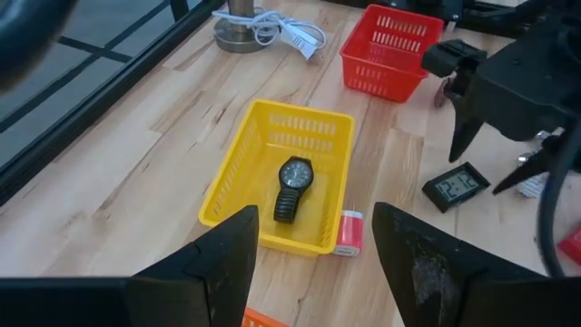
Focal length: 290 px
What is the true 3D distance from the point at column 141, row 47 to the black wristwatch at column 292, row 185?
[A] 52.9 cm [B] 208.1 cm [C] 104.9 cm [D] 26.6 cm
[B] 208.1 cm
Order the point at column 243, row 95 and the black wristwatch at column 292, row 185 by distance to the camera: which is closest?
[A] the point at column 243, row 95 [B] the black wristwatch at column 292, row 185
[B] the black wristwatch at column 292, row 185
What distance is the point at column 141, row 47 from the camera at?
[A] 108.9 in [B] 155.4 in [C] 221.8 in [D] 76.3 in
[D] 76.3 in
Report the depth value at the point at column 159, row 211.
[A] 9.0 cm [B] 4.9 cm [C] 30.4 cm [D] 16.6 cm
[C] 30.4 cm
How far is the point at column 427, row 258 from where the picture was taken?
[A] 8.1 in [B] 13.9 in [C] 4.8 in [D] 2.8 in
[D] 2.8 in
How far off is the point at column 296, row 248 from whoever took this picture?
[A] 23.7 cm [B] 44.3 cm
[A] 23.7 cm
